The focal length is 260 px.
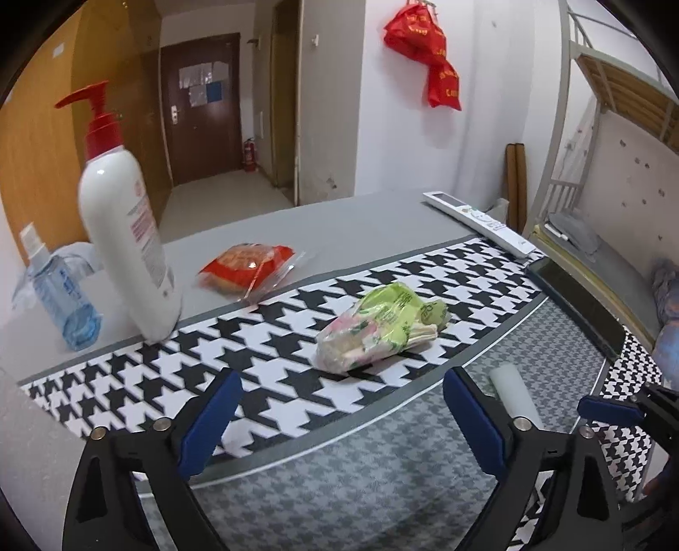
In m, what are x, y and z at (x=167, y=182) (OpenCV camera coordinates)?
(-2.136, -1.377, 2.464)

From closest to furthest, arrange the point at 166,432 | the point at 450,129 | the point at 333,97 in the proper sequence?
1. the point at 166,432
2. the point at 333,97
3. the point at 450,129

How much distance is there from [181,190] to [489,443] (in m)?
3.57

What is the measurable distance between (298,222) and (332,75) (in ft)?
4.15

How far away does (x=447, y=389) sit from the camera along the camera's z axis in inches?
4.17

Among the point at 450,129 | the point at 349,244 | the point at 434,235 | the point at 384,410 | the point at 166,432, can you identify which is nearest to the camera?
the point at 166,432

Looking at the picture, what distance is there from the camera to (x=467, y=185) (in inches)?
61.80

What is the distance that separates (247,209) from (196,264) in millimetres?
2130

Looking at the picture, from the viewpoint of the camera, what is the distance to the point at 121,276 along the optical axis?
0.12m

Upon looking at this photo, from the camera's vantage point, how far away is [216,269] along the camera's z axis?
0.21 metres

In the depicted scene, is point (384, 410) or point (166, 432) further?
point (384, 410)

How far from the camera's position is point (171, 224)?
1958 mm

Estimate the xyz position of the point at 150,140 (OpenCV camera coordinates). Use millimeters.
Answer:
(-1881, -1511, 1706)

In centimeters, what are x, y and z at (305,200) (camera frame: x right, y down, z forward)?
(-27.3, -70.5, 186.1)

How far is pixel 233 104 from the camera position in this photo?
249.2cm

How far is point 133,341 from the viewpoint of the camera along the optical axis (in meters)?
0.17

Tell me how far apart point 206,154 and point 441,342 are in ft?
12.12

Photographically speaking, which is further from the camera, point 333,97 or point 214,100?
point 214,100

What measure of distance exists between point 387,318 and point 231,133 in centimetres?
367.1

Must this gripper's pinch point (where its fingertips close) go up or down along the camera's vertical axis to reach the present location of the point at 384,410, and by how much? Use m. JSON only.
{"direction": "down", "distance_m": 0.034}

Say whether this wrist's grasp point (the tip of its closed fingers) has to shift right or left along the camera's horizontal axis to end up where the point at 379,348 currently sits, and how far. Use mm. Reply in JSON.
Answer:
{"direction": "right", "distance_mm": 22}

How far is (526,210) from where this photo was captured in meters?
1.74

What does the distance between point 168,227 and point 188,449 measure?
2.46 meters

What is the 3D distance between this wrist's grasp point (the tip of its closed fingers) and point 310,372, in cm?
4.0

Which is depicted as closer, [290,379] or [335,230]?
[290,379]

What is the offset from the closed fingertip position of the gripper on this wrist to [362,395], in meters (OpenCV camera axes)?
(0.013, 0.027, 0.021)

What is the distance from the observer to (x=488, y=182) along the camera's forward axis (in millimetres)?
1646
